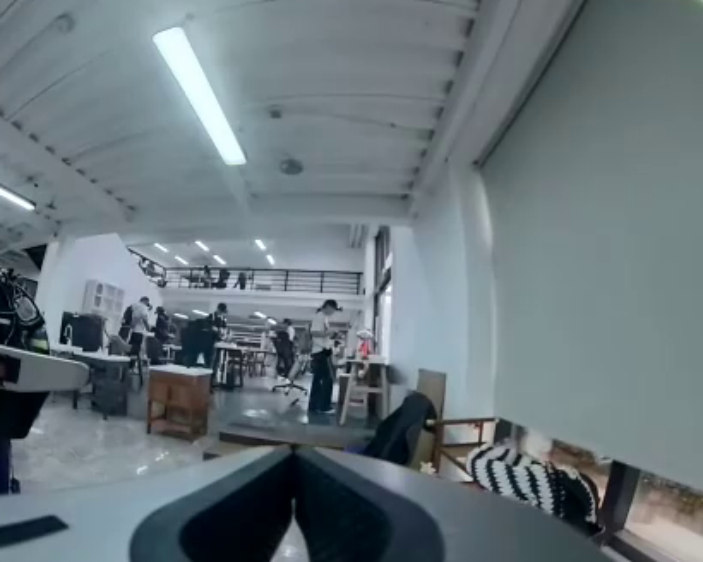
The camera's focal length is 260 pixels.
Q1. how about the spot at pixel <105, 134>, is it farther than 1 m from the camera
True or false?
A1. true

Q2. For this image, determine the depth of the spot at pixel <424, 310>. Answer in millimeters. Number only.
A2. 2569

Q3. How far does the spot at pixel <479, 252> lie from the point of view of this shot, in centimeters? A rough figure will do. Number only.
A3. 180

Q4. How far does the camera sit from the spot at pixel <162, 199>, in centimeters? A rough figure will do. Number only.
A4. 282

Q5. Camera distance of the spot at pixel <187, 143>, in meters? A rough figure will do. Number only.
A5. 2.03

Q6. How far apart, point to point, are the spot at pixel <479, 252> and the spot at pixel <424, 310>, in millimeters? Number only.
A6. 932

